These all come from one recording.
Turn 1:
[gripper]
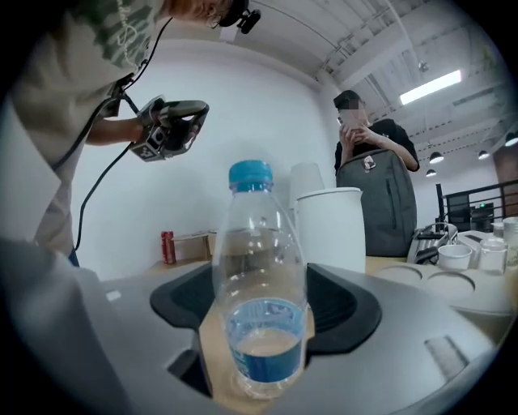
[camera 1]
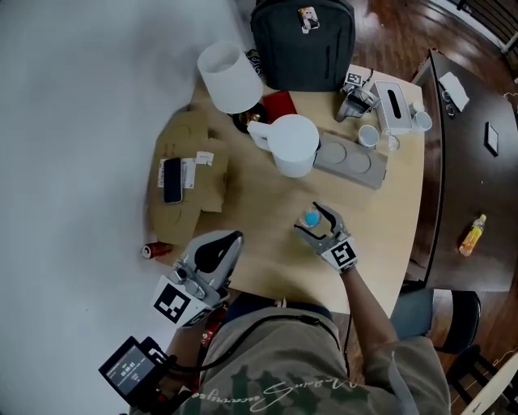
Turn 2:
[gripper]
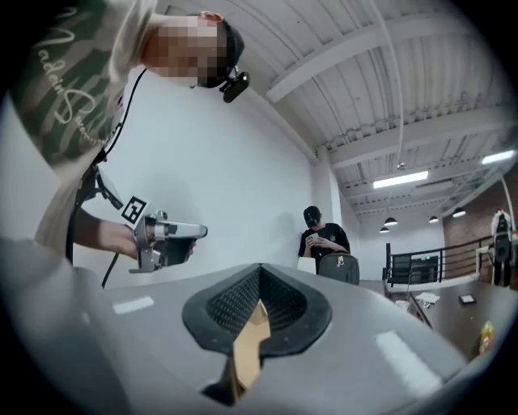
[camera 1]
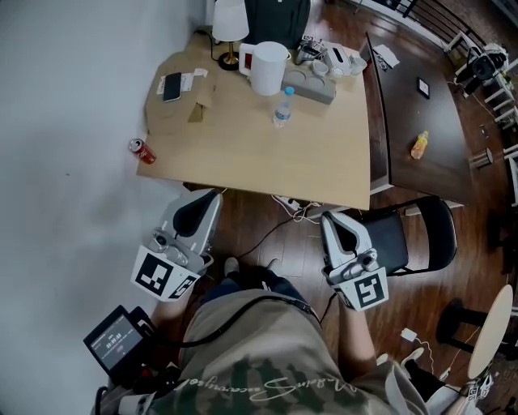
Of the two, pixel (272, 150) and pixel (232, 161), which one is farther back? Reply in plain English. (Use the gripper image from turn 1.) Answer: Pixel (272, 150) is more distant.
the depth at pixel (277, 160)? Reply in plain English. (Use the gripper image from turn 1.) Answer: It's 0.804 m away.
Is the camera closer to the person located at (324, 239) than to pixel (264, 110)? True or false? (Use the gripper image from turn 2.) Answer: True
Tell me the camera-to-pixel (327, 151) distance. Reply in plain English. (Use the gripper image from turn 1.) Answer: The camera is 1.091 m from pixel (327, 151).
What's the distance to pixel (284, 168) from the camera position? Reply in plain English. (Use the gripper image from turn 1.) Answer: Roughly 0.819 m from the viewpoint.
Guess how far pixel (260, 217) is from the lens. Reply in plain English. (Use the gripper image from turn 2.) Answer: Maybe 0.977 m.
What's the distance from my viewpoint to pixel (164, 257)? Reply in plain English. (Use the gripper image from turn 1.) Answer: The camera is 0.419 m from pixel (164, 257).
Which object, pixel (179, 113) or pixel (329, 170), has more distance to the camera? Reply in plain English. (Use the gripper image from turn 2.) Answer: It would be pixel (329, 170).
